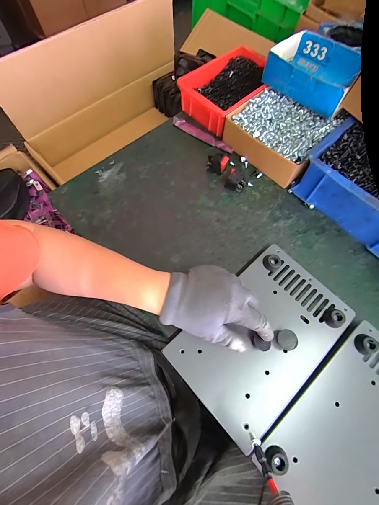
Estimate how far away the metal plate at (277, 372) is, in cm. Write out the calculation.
Endpoints: (313, 277), (203, 406)
Real size ≈ 22.4 cm
Size in the image = √((313 − 203)² + (406 − 277)²) = 170 px
Focal length ≈ 240 px
Depth = focal length × real size / size in the image = 240 × 22.4 / 170 = 31.6 cm
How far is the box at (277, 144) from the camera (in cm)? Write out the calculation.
Endpoints: (342, 112), (279, 186)
Real size ≈ 18.3 cm
Size in the image = √((342 − 279)² + (186 − 112)²) = 97 px
Depth = focal length × real size / size in the image = 240 × 18.3 / 97 = 45.3 cm
